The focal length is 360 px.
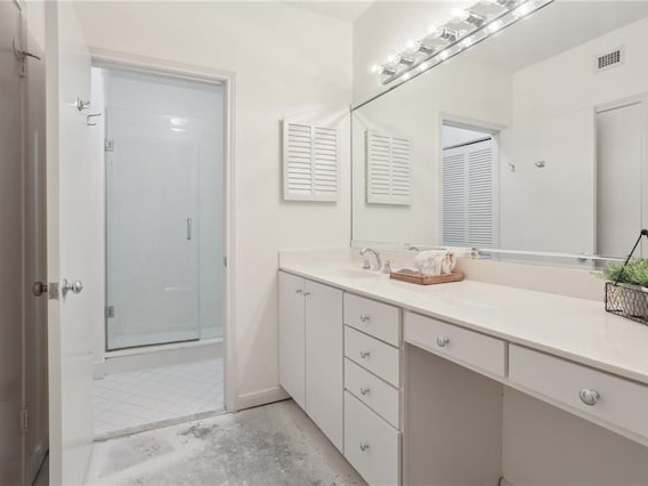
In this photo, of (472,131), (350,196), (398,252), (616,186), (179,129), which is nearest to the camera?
(616,186)

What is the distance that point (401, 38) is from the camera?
2.06 meters

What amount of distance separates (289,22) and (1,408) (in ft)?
7.81

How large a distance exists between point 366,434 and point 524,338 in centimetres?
80

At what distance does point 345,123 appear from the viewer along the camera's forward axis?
243cm

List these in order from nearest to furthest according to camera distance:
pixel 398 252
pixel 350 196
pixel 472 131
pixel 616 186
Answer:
1. pixel 616 186
2. pixel 472 131
3. pixel 398 252
4. pixel 350 196

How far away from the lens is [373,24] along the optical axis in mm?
2264

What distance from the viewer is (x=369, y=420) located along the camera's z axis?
1340 mm

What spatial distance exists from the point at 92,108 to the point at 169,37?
2.88 feet

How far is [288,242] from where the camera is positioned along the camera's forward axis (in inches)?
88.6

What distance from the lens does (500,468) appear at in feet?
4.65

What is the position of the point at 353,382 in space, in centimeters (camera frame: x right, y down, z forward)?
(12, 56, 145)

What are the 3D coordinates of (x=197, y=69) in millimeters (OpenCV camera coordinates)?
(-710, -978, 1999)

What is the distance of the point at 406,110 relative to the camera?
2030 mm

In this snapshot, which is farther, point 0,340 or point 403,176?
point 403,176

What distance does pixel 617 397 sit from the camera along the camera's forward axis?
67cm

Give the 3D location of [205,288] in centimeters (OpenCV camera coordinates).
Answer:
(-110, 42, 331)

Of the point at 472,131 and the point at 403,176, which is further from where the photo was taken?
the point at 403,176

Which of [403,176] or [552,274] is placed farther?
[403,176]

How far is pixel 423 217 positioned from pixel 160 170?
2.30m

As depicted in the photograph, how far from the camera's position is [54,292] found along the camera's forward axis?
1126 millimetres

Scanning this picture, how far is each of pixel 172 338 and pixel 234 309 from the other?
4.32ft

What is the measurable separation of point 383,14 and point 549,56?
1.20 meters
